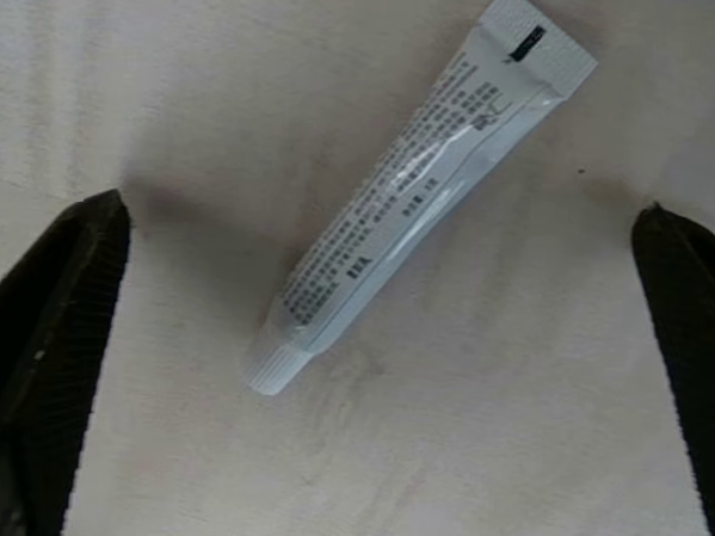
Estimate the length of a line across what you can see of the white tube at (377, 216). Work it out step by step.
True size ≈ 7.1 cm
Edges: (260, 346), (554, 23)
Size in the image = √((554 − 260)² + (346 − 23)²) = 437 px
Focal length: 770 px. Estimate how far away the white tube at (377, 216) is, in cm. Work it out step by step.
Depth = focal length × true size / size in the image = 770 × 7.1 / 437 = 12.5 cm
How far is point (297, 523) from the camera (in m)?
0.161
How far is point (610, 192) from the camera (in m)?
0.124
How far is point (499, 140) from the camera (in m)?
0.113
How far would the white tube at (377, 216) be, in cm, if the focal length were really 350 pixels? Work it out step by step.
Depth = focal length × true size / size in the image = 350 × 7.1 / 437 = 5.7 cm
